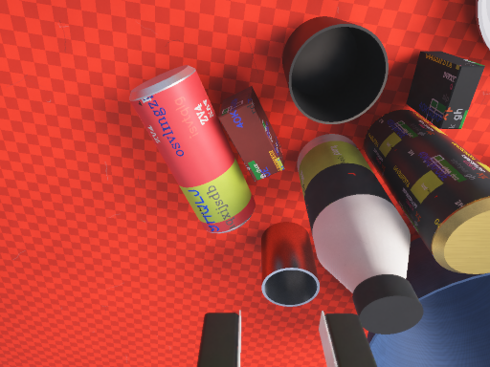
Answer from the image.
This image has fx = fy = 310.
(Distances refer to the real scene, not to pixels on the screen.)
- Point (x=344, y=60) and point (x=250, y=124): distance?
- 0.089 metres.
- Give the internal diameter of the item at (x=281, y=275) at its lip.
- 0.048 metres.
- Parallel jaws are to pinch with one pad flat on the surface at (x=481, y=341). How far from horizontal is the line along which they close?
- 32°.
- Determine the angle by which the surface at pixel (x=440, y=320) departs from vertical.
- 34°.
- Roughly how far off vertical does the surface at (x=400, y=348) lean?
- 30°.
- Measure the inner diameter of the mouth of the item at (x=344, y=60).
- 0.055 metres.
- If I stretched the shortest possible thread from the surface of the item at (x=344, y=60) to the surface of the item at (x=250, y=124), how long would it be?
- 0.027 metres.
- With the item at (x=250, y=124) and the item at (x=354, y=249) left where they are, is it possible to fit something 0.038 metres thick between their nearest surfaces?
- No.
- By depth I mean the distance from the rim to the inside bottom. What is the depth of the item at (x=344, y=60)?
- 0.060 metres.
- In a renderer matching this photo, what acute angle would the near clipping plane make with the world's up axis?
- 58°.
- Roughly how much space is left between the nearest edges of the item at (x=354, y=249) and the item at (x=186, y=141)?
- 0.044 metres.
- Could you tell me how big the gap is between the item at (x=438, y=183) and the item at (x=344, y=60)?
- 0.041 metres.
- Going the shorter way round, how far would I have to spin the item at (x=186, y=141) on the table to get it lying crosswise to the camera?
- 69°.
